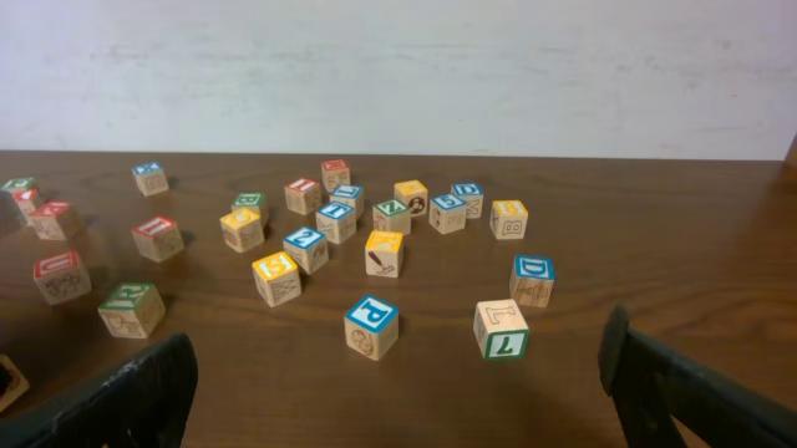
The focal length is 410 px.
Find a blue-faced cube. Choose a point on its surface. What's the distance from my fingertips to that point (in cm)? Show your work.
Where the fingertips would meet: at (393, 370), depth ≈ 9.5 cm
Blue-faced cube: at (371, 317), depth ≈ 28.8 cm
Ahead = object depth − fingertip depth = 28.8 − 9.5 = 19.3 cm
Right of the fingertips ≈ -1.6 cm
Down from the fingertips ≈ 3.3 cm
Total distance = √(ahead² + right² + down²) = √(19.3² + (-1.6)² + 3.3²) = 19.6 cm
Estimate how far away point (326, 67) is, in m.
0.553
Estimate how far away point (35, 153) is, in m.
0.625
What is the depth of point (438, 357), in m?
0.296
